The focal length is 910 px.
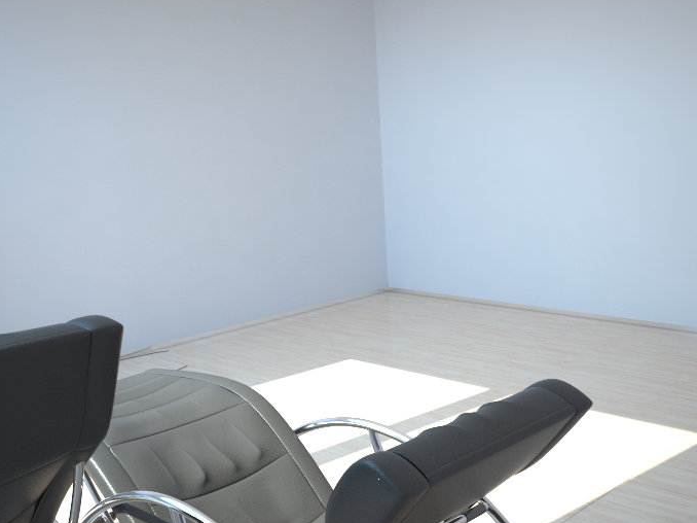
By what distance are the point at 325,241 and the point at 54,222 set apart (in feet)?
8.13

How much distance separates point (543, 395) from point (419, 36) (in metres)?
6.05

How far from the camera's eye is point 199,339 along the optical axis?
23.6ft

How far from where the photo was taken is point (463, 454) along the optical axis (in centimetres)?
201

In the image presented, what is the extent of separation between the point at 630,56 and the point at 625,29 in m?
0.19

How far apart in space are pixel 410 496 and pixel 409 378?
3939 mm

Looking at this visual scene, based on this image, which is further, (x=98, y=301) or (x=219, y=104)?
(x=219, y=104)

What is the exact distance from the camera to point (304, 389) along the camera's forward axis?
18.7 feet

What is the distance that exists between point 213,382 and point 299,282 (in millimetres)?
4427

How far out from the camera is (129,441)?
300 centimetres

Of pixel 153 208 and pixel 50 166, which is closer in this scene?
pixel 50 166

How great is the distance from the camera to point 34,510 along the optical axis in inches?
91.7

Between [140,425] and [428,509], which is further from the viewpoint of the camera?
[140,425]

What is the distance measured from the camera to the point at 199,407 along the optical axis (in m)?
3.27

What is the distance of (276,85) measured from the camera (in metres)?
7.53

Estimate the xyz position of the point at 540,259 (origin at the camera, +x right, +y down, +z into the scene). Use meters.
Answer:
(1.56, -0.01, 7.34)

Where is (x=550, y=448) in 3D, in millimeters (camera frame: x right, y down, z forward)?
(546, 504, 2422)

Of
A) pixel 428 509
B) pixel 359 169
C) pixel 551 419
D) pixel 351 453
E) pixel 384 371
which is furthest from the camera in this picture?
pixel 359 169

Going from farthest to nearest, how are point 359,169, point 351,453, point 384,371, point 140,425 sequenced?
point 359,169, point 384,371, point 351,453, point 140,425

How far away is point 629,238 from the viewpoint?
6.72 meters

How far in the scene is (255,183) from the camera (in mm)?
7457

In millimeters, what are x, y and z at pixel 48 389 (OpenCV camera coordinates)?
(-644, 277, 2006)

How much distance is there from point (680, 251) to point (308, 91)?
3321mm
